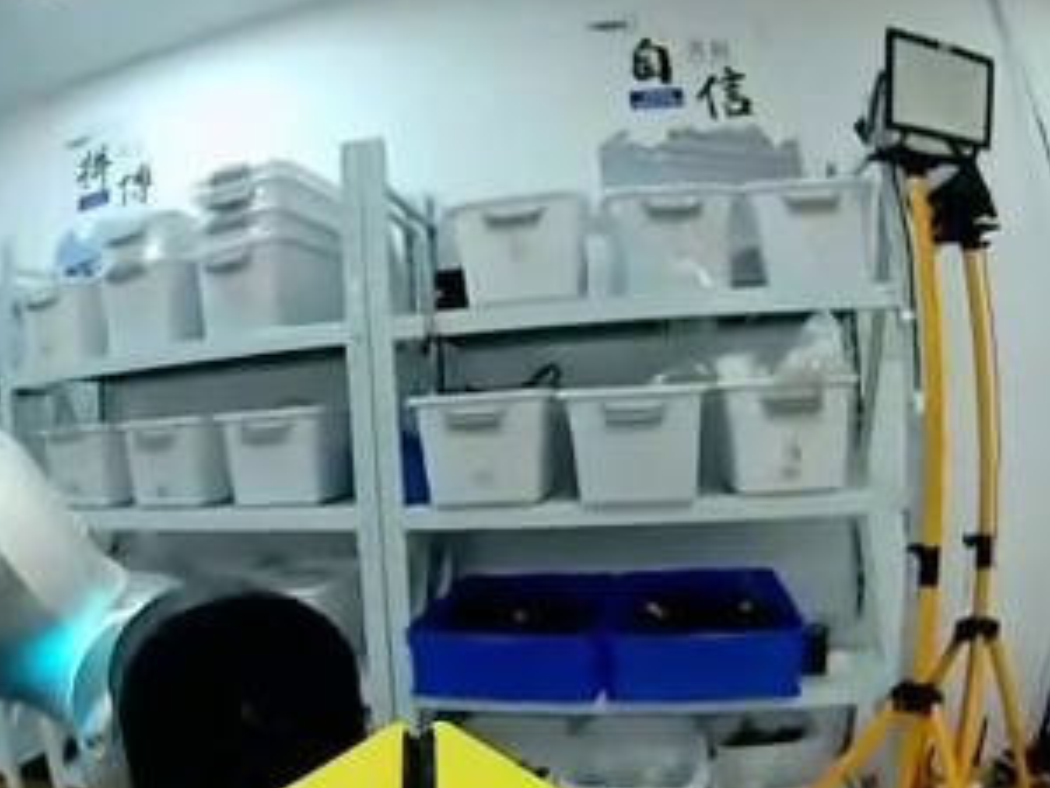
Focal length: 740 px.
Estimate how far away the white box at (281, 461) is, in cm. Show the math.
True span ≈ 22.0 cm
Opposite edges: (281, 411), (281, 502)
Span in pixels = 502 − 411 = 91 px
Distance from the camera = focal length × true span ÷ span in pixels = 740 × 22.0 ÷ 91 = 178.9 cm
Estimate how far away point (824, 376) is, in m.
1.22
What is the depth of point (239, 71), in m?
2.26
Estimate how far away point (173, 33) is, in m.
2.27
